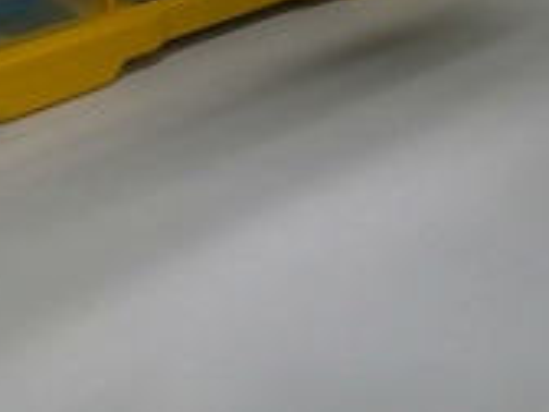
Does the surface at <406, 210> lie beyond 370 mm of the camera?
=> no
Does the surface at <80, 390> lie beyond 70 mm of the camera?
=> yes
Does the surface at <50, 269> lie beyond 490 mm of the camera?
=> no
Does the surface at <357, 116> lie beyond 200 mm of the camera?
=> yes
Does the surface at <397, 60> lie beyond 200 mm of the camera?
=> yes
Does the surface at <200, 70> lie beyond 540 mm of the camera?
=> no
